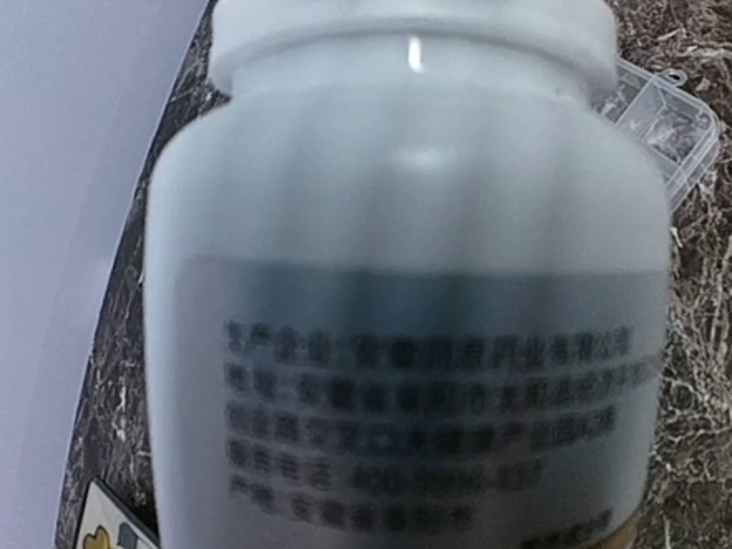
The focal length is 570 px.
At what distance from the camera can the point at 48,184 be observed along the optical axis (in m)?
0.457

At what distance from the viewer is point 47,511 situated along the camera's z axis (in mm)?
448

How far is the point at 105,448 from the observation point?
1.307ft

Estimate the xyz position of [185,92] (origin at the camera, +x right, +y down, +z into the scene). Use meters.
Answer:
(-0.167, -0.167, 0.488)

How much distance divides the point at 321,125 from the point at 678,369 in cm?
17.9

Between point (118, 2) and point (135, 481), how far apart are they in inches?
17.72

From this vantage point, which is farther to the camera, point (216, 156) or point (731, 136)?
point (731, 136)

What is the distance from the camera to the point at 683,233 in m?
0.180

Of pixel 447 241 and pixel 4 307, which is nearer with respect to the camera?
pixel 447 241

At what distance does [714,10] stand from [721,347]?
0.458 ft

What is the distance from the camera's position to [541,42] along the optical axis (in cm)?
3.2

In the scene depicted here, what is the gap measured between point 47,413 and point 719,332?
0.514 m

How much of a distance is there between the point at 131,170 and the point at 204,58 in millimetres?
130

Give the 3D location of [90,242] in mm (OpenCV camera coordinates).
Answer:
(-257, -28, 488)

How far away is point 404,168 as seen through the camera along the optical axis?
1.22 inches

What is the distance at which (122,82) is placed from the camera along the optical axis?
0.505 metres

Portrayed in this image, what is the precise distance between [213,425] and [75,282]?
20.10 inches

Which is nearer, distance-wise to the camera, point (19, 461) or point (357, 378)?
point (357, 378)

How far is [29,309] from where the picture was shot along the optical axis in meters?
0.445

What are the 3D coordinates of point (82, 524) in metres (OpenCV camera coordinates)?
(-0.211, 0.187, 0.361)

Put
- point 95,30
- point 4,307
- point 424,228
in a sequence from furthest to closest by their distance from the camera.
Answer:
point 95,30 > point 4,307 > point 424,228

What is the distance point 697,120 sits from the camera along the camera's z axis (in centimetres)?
18.5

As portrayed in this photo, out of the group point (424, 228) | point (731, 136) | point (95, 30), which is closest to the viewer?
point (424, 228)
